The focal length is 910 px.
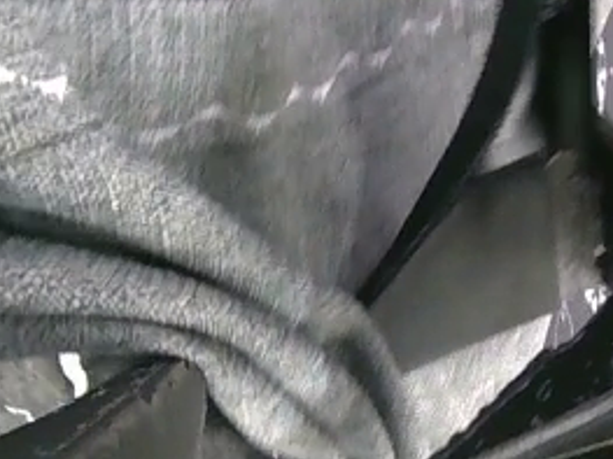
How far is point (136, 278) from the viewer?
14.3 cm

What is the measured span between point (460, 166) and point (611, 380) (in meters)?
0.07

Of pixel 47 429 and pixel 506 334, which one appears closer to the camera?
pixel 47 429

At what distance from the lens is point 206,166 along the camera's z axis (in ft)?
0.62

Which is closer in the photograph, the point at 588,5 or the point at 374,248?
the point at 588,5

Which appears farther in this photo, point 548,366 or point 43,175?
point 548,366

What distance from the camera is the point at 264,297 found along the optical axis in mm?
168

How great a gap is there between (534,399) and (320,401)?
5.1 centimetres

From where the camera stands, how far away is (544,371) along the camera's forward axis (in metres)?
0.16

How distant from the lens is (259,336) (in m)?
0.17

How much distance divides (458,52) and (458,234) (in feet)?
0.23

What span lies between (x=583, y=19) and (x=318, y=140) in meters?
0.07

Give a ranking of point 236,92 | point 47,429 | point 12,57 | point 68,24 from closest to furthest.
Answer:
point 47,429, point 12,57, point 68,24, point 236,92

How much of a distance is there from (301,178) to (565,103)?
0.06 metres

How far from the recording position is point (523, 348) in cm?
25.9

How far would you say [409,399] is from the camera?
0.23m

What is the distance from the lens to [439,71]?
245 millimetres

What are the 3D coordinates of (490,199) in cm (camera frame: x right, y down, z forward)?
(4.1, -0.7, 19.9)

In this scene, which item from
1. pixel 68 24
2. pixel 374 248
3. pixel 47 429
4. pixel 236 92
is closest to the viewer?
pixel 47 429

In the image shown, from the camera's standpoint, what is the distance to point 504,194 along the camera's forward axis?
19.9 cm

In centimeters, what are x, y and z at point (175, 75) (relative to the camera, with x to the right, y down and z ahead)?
(-2.3, -2.8, 17.5)

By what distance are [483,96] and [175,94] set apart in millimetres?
65

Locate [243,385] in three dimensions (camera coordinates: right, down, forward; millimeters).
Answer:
(-11, 29, 172)
